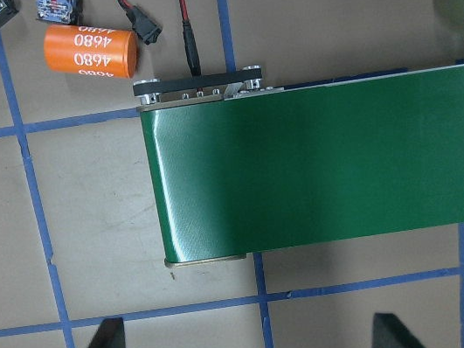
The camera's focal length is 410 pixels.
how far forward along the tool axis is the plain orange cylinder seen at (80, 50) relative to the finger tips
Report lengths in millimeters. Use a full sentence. Along where the gripper points, the separation between its tips and the plain orange cylinder seen at (80, 50) is 243 mm.
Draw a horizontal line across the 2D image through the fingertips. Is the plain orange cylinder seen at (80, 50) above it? Yes.
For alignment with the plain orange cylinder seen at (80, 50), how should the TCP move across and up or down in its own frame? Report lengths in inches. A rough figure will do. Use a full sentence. Aligning the claw with the plain orange cylinder seen at (80, 50) in the gripper's own frame takes 6 in left and 6 in up.
